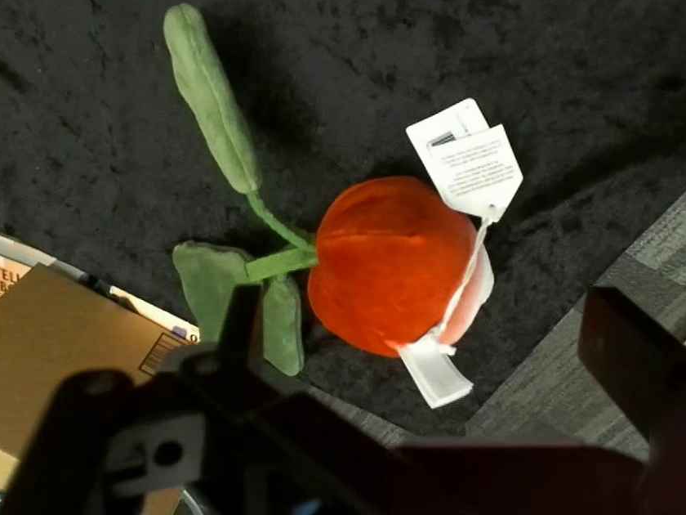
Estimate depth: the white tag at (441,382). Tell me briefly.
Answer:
Its depth is about 24.3 cm.
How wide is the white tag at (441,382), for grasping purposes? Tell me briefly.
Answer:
The white tag at (441,382): about 1.7 cm.
